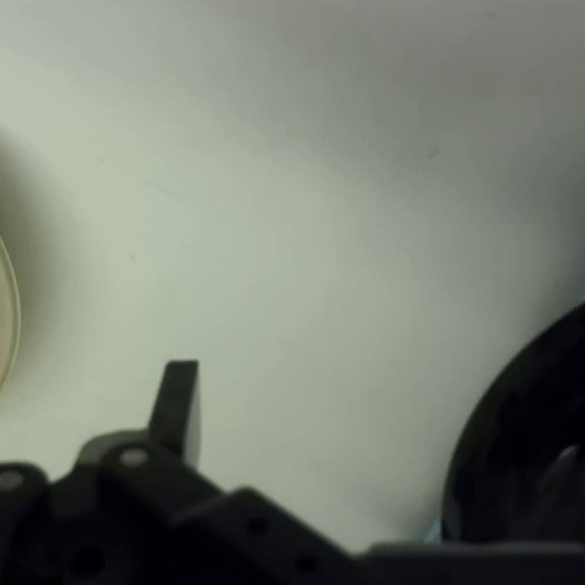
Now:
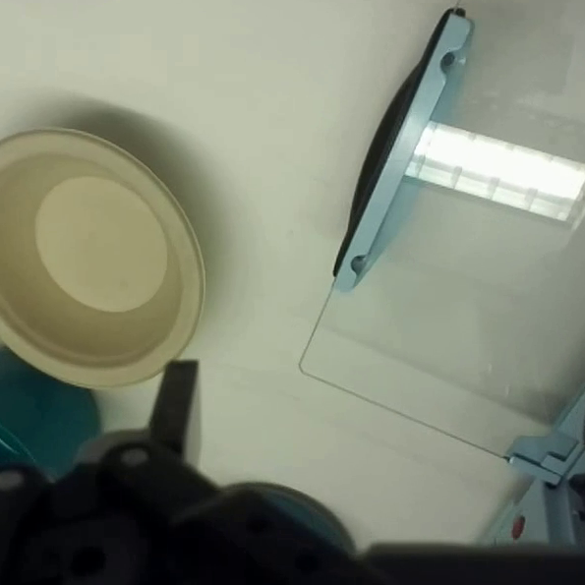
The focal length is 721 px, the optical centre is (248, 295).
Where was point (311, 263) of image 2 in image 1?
[158, 294]
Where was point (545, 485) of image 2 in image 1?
hidden
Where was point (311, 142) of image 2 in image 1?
[158, 146]
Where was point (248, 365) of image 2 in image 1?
[78, 421]
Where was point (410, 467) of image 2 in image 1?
hidden
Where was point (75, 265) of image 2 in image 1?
out of view
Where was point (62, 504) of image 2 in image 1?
on the gripper
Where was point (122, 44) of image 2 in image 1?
out of view
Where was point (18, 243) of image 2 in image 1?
out of view
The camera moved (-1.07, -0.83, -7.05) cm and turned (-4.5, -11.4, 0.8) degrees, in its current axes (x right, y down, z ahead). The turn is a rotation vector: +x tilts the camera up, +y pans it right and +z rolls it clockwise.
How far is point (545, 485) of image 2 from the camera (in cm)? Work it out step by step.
Match in image 1: hidden, so can't triangulate
Depth by eye ≈ 38.2 cm
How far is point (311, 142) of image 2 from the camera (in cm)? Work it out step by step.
Match in image 1: (158, 146)
Lens distortion: small
Corrected for the turn = (158, 146) rotated by (4.5, 11.4, -0.8) degrees = (299, 87)
Shift in y = 87 - 142 = -55 px
Pixels from centre = 87 - 295 = -208 px
Depth = (focal length × move down - pixels from centre × move ahead) / shift = (721 × (-0.83) - (-208) × (-7.05)) / (-55) = (-598.43 - 1466.4) / (-55) = -2064.83 / (-55) = 37.5 cm
